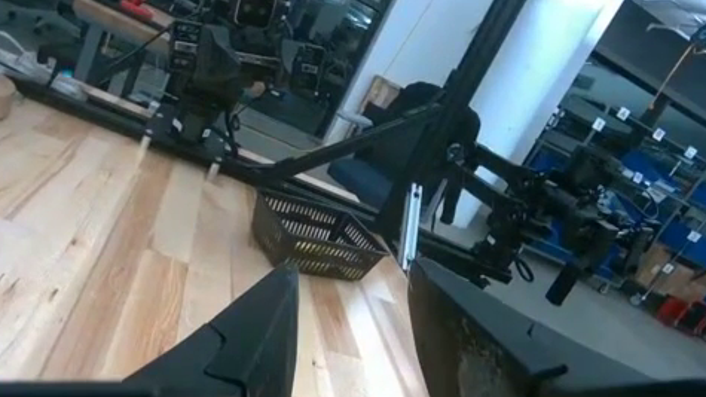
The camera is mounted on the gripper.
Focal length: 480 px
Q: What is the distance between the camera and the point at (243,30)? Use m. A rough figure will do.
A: 0.56 meters
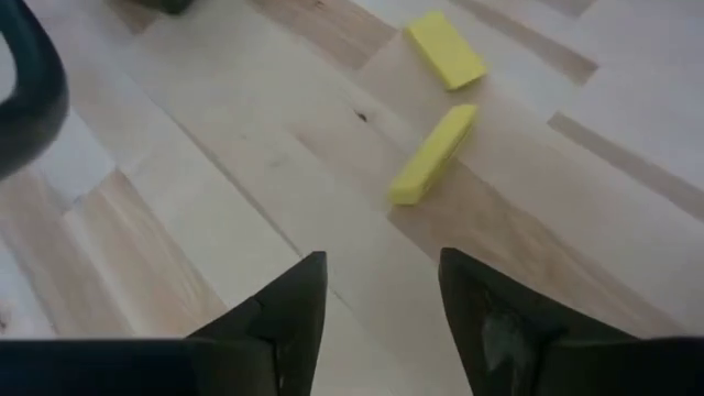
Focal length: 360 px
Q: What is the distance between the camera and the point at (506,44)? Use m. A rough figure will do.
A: 0.20 meters
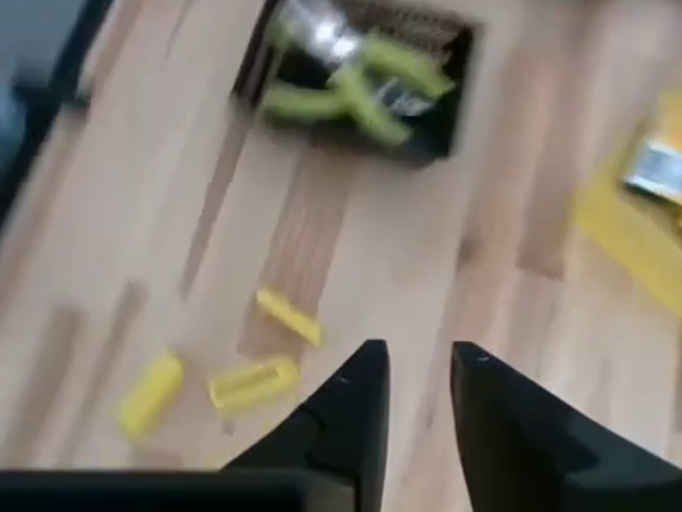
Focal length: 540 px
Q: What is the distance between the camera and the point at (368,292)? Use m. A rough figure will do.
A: 0.39 meters
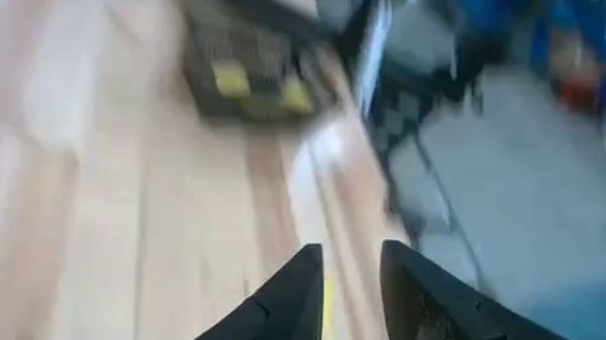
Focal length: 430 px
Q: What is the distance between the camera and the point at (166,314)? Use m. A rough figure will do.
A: 0.27 meters
